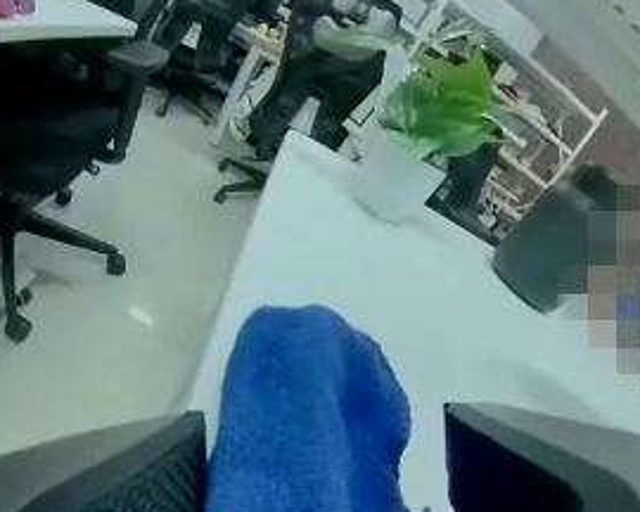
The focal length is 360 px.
Check the photo: how much farther is the surface at column 619, row 162 than the surface at column 534, row 269, in inches?
142.6 inches.
Check the photo: how much farther is the surface at column 74, row 344 than the surface at column 491, row 366, in inches?
23.0 inches.
Check the photo: how much farther is the surface at column 107, row 359 than the surface at column 427, row 276, in inches?
21.0 inches.
Quick one: depth of the surface at column 202, row 122, in inches?
95.7 inches.
Any idea how far the surface at column 107, row 359 is from the surface at column 619, row 162, in inches?
236.7 inches.
